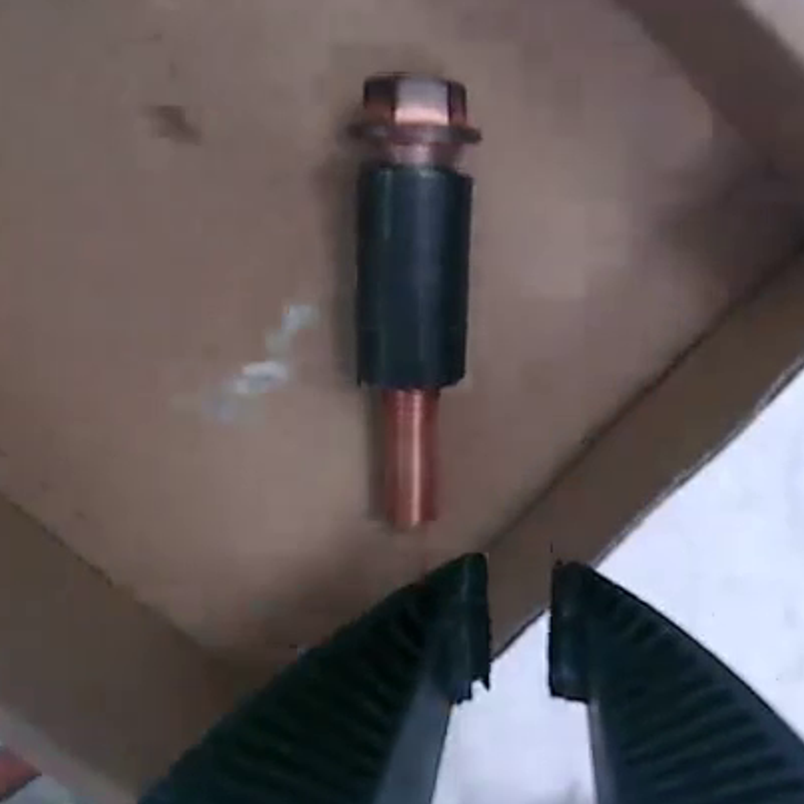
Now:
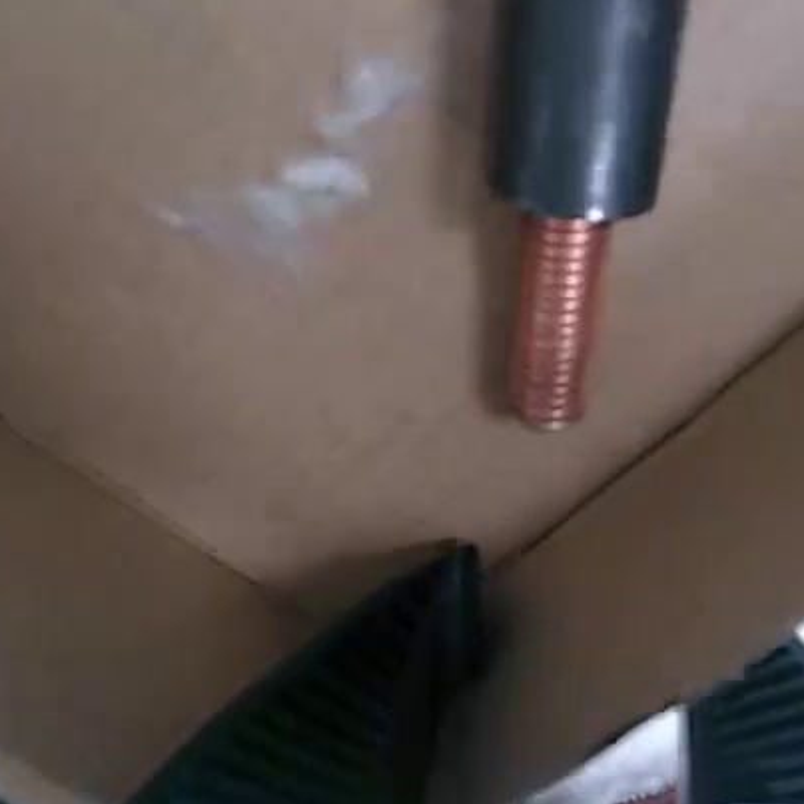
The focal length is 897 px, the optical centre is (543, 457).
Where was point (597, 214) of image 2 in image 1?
[428, 387]
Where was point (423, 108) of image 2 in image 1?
[325, 330]
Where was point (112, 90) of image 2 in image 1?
[137, 326]
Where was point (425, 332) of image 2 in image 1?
[332, 469]
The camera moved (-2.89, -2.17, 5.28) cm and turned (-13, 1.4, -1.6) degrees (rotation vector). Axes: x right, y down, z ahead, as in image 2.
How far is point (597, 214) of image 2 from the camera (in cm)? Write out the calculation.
Match in image 1: (428, 387)
Lens distortion: small
Without the rotation = (428, 387) rotated by (13, -1.4, 1.6) degrees = (405, 170)
Parallax in x = 405 - 597 = -192 px
Pixels from centre = 405 - 543 = -138 px
Depth = (focal length × move right - pixels from centre × move ahead) / parallax = (897 × (-2.89) - (-138) × 5.28) / (-192) = (-2592.33 - (-728.64)) / (-192) = -1863.69 / (-192) = 9.7 cm
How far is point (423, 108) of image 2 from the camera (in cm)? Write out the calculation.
Match in image 1: (325, 330)
Lens distortion: small
Without the rotation = (325, 330) rotated by (13, -1.4, 1.6) degrees = (294, 103)
Parallax in x = 294 - 423 = -129 px
Pixels from centre = 294 - 543 = -249 px
Depth = (focal length × move right - pixels from centre × move ahead) / parallax = (897 × (-2.89) - (-249) × 5.28) / (-129) = (-2592.33 - (-1314.72)) / (-129) = -1277.61 / (-129) = 9.9 cm
